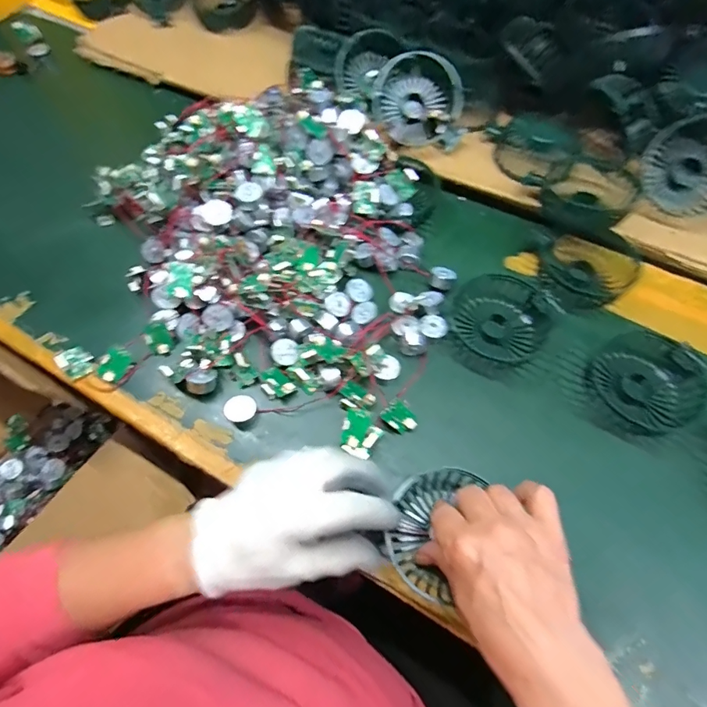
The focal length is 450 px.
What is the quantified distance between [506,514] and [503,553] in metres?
0.029

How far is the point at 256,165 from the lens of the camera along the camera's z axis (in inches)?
17.33

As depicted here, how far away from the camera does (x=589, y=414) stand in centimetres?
38.9

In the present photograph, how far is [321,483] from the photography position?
281 millimetres

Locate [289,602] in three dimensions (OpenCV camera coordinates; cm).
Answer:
(-5.5, 21.4, 38.8)

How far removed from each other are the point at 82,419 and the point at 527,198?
24.29 inches

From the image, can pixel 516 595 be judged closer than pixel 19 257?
Yes

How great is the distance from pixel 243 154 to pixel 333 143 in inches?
3.50

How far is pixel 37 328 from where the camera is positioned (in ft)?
1.418

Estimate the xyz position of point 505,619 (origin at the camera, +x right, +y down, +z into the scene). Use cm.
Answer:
(7.8, 13.8, 23.3)

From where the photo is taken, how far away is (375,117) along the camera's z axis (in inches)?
19.65

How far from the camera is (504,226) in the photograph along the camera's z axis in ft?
1.576

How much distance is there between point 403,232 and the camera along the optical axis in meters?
0.460

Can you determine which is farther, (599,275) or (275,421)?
(599,275)

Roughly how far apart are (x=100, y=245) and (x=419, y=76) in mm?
392

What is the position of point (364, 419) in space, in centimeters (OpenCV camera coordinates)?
(0.9, 5.3, 36.1)

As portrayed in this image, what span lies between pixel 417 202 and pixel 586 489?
33.0cm

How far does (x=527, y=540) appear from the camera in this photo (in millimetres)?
260

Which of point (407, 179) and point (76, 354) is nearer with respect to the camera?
point (76, 354)

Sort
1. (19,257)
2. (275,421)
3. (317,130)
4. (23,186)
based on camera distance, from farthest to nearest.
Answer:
(23,186) → (19,257) → (317,130) → (275,421)

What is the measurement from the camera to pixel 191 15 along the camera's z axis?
0.641m

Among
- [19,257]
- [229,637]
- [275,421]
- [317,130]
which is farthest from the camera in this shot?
[19,257]

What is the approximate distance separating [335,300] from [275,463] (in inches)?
6.90
